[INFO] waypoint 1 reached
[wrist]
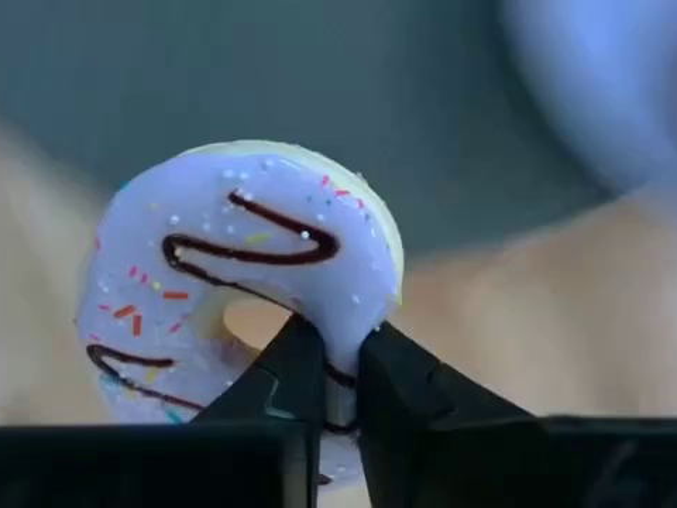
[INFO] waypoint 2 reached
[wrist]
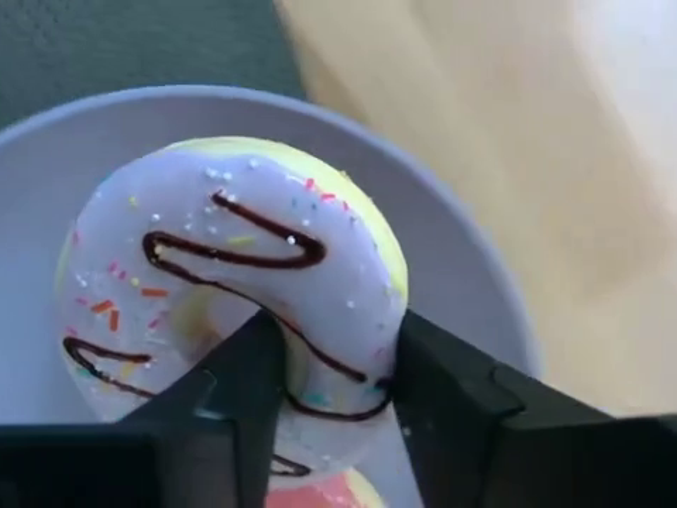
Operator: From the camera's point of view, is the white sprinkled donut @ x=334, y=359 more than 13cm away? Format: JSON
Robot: {"estimate": false}
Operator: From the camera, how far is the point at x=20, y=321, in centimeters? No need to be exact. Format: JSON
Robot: {"estimate_cm": 13}
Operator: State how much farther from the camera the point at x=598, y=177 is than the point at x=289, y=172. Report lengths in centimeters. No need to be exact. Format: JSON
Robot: {"estimate_cm": 9}
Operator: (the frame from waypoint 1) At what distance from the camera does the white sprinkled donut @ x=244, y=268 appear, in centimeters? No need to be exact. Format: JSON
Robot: {"estimate_cm": 9}
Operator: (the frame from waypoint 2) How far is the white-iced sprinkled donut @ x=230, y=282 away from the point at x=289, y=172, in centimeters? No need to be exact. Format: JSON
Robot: {"estimate_cm": 2}
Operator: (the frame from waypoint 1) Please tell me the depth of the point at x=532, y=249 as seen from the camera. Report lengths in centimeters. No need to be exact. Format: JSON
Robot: {"estimate_cm": 18}
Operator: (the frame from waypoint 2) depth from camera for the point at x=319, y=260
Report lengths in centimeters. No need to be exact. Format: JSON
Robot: {"estimate_cm": 8}
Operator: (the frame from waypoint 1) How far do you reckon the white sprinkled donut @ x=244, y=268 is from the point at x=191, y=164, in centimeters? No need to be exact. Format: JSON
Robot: {"estimate_cm": 2}
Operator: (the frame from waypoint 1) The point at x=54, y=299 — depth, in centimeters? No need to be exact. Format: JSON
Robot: {"estimate_cm": 17}
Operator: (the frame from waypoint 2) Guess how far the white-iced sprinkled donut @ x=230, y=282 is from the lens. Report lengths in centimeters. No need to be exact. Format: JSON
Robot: {"estimate_cm": 8}
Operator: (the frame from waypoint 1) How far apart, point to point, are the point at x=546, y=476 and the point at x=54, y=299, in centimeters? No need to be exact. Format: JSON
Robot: {"estimate_cm": 19}
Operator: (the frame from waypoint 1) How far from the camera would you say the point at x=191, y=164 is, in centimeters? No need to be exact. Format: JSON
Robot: {"estimate_cm": 8}
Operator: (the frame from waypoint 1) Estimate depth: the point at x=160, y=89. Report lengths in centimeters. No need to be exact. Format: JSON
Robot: {"estimate_cm": 16}
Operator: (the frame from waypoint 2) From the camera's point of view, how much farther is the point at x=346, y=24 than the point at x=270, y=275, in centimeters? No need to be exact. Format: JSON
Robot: {"estimate_cm": 7}
